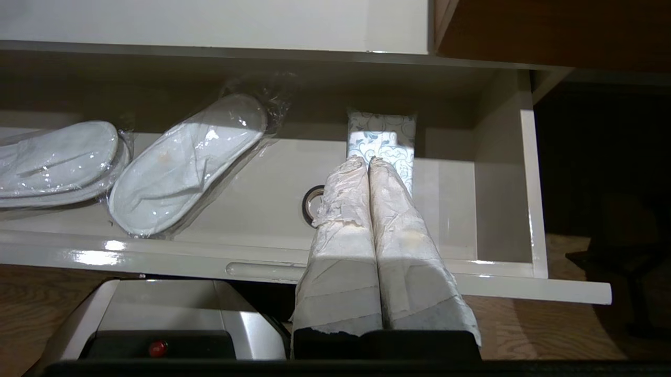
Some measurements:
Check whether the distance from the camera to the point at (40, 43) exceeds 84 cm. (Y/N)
N

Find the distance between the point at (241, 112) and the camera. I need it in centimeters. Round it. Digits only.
53

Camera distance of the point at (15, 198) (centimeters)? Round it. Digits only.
50

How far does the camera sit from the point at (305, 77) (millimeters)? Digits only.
515

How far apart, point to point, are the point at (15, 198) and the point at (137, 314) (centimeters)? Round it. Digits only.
27

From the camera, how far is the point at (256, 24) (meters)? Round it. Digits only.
0.36

